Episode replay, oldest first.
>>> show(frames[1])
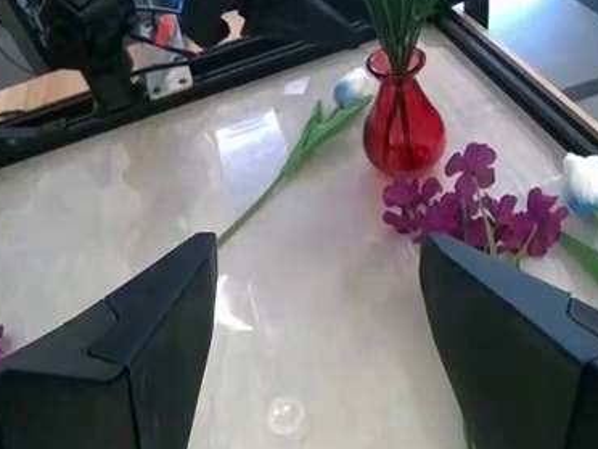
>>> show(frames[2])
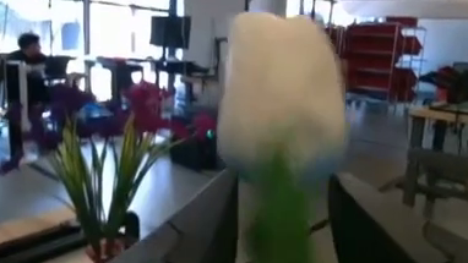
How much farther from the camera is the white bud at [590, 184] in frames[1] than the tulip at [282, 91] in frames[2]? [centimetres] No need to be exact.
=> 26
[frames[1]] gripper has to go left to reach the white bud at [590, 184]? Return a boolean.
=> false
